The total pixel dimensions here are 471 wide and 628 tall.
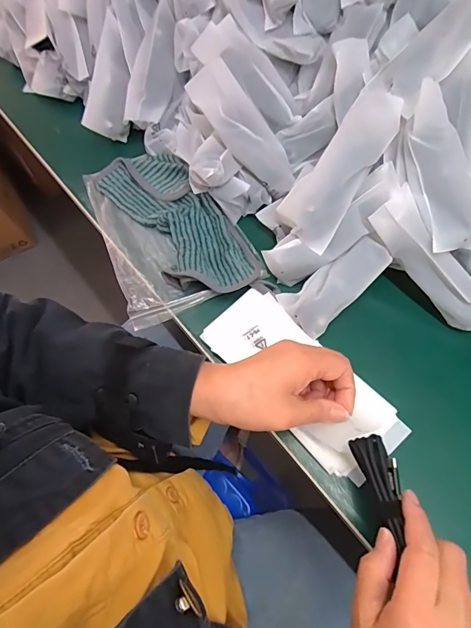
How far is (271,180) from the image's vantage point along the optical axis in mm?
420

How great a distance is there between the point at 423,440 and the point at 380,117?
307mm

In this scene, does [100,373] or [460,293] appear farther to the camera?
[460,293]

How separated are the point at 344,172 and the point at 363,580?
1.079 ft

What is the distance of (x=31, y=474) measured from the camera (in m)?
0.193

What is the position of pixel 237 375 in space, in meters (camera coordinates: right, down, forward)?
(0.002, 0.046, 0.300)

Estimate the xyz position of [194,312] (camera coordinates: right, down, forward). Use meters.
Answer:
(-0.042, -0.002, 0.412)

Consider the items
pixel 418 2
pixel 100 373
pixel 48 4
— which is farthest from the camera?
pixel 48 4

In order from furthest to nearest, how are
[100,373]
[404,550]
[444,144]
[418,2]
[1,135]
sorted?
[1,135]
[418,2]
[444,144]
[100,373]
[404,550]

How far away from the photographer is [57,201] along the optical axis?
1418 millimetres

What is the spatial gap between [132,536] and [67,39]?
0.552 m

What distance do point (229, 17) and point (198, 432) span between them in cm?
41.8

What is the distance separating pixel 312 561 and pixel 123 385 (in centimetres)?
31.1

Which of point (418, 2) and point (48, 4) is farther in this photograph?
point (48, 4)

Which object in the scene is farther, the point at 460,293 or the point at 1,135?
the point at 1,135

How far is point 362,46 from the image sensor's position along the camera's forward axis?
388 mm

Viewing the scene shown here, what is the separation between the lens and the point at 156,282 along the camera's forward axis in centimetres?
42.6

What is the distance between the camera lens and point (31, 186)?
138.3 cm

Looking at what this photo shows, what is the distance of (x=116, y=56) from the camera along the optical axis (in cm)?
48.5

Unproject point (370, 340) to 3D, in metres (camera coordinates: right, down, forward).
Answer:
(0.135, 0.027, 0.401)

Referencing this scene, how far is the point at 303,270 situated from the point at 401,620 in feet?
0.906

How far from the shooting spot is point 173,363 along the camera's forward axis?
30.7cm

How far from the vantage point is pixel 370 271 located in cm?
37.8
